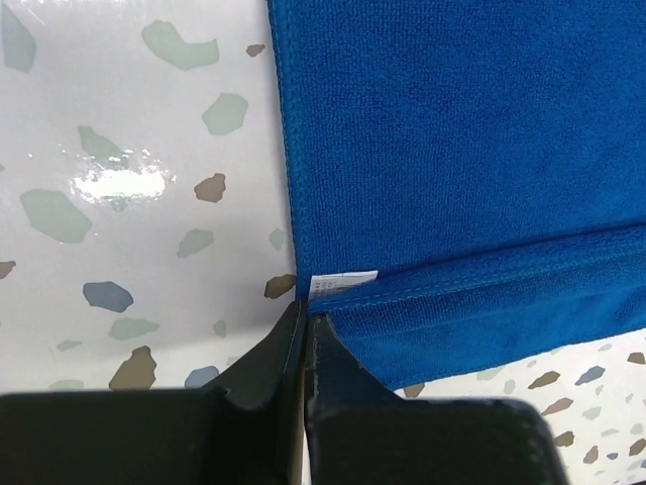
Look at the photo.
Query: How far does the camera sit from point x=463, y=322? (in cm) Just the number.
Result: 17.3
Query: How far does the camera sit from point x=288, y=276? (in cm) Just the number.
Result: 14.7
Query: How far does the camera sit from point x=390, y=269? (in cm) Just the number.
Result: 15.2
